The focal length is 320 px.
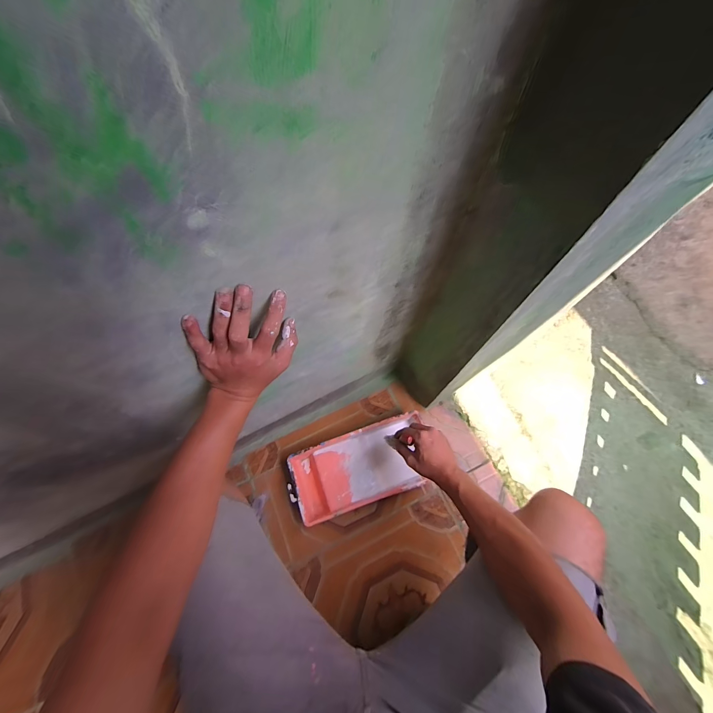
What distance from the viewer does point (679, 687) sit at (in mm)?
594

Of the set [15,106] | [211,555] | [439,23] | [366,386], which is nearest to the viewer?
[15,106]

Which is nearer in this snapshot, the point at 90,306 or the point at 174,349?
the point at 90,306

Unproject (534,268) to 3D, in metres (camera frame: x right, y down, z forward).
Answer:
(0.187, -0.093, 0.336)

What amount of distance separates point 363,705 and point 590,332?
108.3 cm

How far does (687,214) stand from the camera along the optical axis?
1.057 meters

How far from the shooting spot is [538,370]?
91.3cm

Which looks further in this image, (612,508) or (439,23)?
(612,508)

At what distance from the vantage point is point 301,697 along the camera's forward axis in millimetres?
385

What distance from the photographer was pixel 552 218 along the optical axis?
0.972 ft

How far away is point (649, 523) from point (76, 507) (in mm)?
1237

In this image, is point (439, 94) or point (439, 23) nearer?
point (439, 23)

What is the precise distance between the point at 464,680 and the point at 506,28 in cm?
63.9

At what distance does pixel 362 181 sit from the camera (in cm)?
27.5

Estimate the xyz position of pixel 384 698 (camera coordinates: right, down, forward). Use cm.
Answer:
(3.4, 41.8, 39.1)

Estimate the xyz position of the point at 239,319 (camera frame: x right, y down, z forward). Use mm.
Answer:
(-113, -36, 309)

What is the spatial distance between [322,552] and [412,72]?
2.594 feet

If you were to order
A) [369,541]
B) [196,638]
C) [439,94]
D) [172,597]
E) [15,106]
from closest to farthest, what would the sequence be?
[15,106] → [439,94] → [172,597] → [196,638] → [369,541]

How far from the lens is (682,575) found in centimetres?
71.2

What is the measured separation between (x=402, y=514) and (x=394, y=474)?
0.091 m

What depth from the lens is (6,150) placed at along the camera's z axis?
0.152 metres

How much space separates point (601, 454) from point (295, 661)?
822 millimetres

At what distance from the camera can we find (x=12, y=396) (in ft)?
0.969
